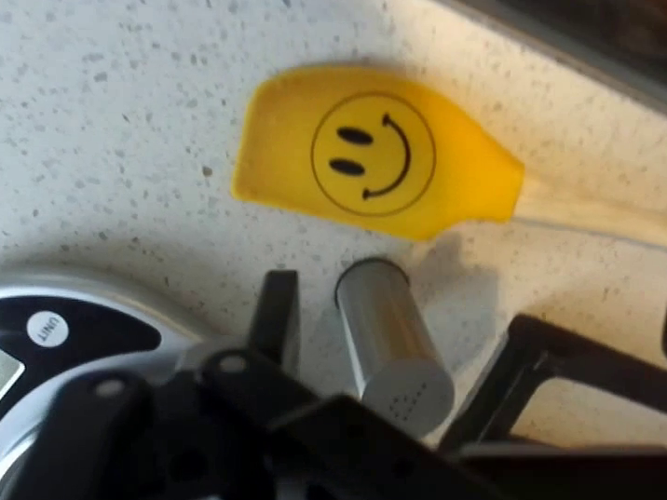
The physical width of the salt shaker comes out to 3 cm.
From the viewpoint of this photo, the salt shaker is 23 cm away.
The yellow smiley spatula lies at roughly 27 cm from the camera.
